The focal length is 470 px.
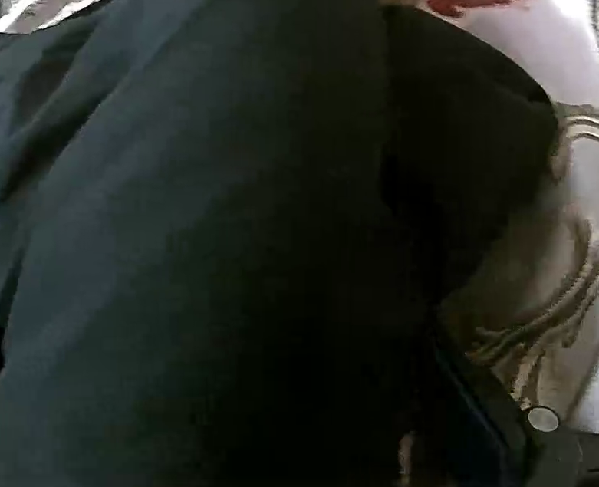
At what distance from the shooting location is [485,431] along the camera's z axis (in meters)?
0.074

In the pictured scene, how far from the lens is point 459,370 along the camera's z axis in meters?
0.090

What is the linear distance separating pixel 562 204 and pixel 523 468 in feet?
0.208

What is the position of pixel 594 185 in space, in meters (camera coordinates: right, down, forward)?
(0.072, -0.011, 0.097)

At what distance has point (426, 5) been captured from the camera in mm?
154

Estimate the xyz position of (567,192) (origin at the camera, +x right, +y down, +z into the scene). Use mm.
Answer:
(66, -10, 101)

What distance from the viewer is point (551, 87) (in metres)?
0.114

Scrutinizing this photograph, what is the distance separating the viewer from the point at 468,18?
0.461 feet

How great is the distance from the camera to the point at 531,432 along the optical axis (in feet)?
0.231

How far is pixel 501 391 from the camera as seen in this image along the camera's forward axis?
0.082 m

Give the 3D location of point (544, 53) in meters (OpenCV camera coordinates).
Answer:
(0.076, -0.052, 0.119)

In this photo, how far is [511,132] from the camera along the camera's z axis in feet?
0.356

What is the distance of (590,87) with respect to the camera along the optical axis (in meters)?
0.104
